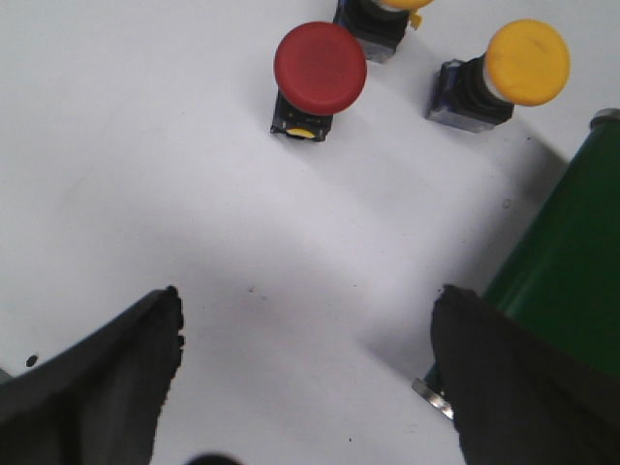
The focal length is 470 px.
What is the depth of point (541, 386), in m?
0.076
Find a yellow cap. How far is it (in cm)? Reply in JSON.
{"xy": [526, 58], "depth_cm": 20.7}
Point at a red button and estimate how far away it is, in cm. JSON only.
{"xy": [320, 63], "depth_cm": 19.4}
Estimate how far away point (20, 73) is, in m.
0.249
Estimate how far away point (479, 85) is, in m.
0.228
